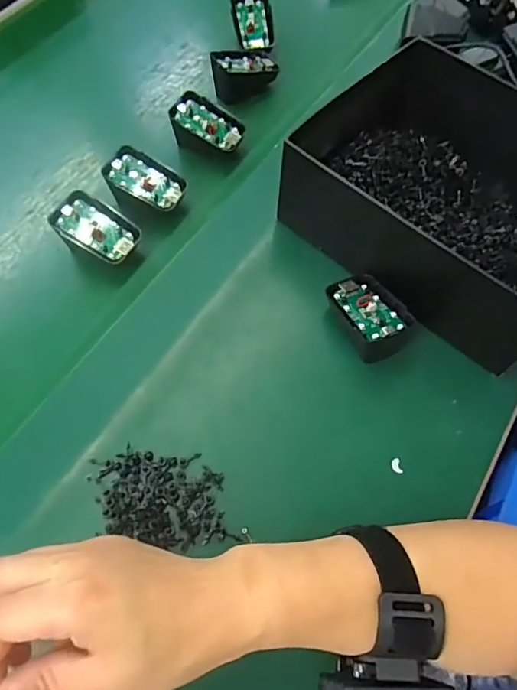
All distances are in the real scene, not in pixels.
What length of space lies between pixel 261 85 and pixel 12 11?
32.5cm

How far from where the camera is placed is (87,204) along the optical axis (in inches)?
16.73

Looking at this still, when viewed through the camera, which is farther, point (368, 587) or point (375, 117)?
point (375, 117)

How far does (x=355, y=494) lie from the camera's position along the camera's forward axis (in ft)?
1.147

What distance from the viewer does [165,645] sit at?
0.220 metres

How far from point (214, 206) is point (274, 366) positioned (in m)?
0.170

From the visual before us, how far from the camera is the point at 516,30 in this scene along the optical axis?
524 mm

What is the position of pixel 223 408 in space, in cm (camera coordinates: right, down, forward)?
(-2.6, 4.7, 37.8)

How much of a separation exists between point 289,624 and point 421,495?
15.1 cm

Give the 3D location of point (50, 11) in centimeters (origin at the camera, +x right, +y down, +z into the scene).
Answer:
(-25.8, -41.5, 62.6)

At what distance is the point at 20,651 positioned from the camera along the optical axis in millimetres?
243

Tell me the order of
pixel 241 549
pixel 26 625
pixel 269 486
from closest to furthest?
pixel 26 625 → pixel 241 549 → pixel 269 486

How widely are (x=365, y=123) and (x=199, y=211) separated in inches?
6.75

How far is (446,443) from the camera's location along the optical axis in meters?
0.367

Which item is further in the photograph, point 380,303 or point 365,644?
point 380,303

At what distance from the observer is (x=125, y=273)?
435 mm

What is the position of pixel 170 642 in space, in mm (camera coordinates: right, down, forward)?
(-39, 130, 221)

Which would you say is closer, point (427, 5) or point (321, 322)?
point (321, 322)

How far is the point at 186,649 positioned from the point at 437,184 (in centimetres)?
39.7

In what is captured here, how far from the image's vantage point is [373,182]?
0.420m

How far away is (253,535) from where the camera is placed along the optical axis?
33.6 centimetres

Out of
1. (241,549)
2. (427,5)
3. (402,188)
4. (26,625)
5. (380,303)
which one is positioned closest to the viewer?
(26,625)

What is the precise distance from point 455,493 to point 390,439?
0.056 metres
